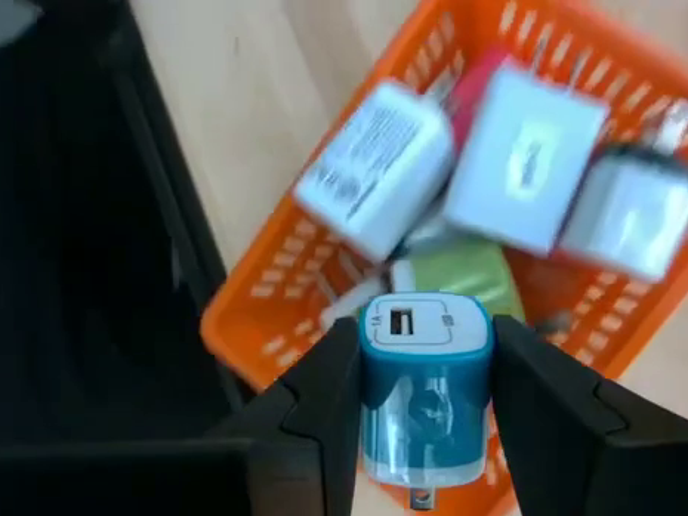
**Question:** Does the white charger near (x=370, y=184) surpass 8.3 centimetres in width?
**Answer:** nope

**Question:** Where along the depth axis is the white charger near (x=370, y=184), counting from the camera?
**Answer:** 14.7 centimetres

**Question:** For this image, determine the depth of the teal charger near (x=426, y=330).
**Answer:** 10.2 centimetres

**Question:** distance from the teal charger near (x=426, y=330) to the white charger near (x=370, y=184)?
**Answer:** 6.1 centimetres

